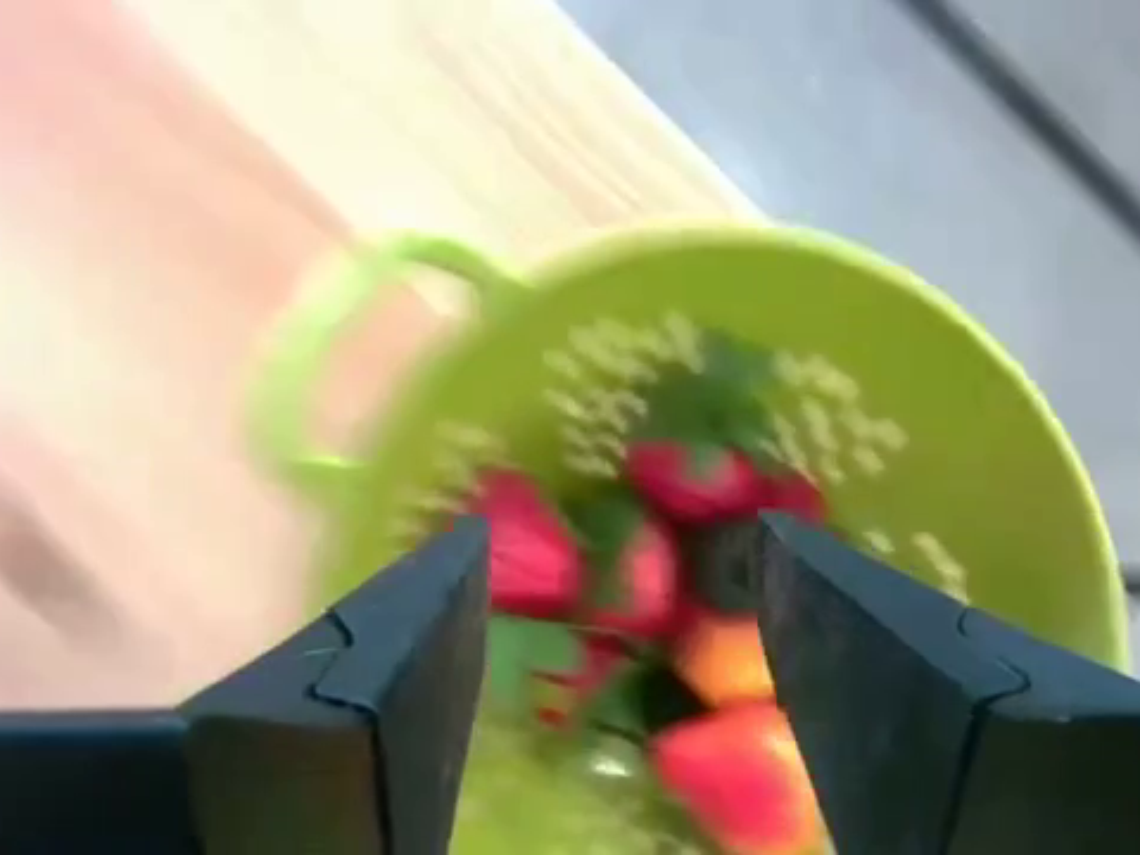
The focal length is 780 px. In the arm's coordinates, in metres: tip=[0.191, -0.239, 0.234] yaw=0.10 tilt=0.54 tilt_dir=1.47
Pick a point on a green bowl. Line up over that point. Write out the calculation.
Green bowl: at (913, 419)
Spot straight below the gripper: (579, 557)
Error right in the image ≈ 0.073 m
Error up in the image ≈ 0.031 m
Image right, in the arm's axes = (cos(yaw), sin(yaw)) = (cos(0.10), sin(0.10)) = (0.995, 0.100)
Image up, in the arm's axes = (-sin(yaw), cos(yaw)) = (-0.100, 0.995)
Move = error right × image right + error up × image up = 0.073 × (0.995, 0.100) + 0.031 × (-0.100, 0.995) = (0.070, 0.038) m
New position = tip + move = (0.191, -0.239) + (0.070, 0.038) = (0.261, -0.201) m
Distance to move = √(0.070² + 0.038²) = 0.080 m
Lined up to begin with (within 0.02 m)? 0.080 ≥ 0.02, so no
